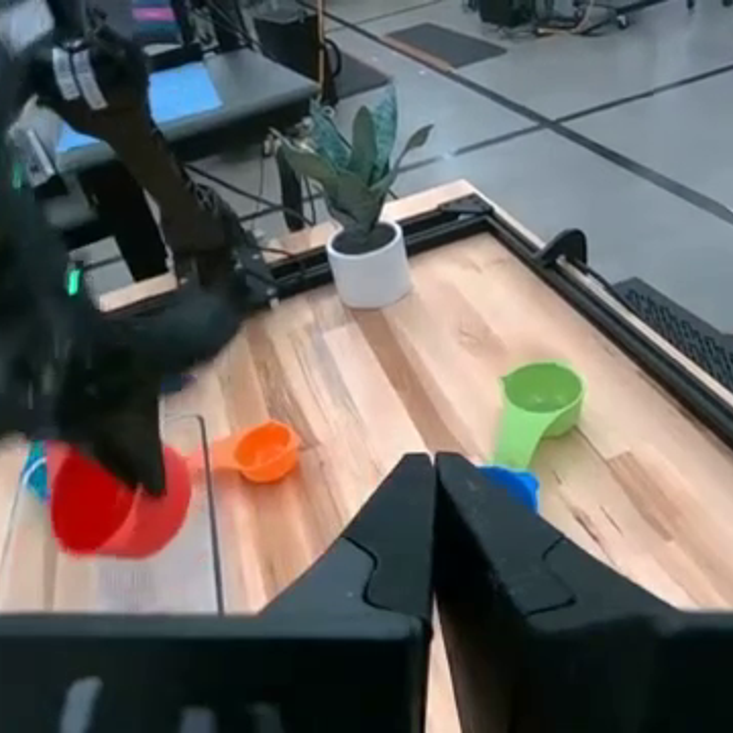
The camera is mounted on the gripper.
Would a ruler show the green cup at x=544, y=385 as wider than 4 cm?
Yes
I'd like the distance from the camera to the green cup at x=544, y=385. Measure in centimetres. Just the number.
61.9
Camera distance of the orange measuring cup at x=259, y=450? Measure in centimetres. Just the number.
64.2
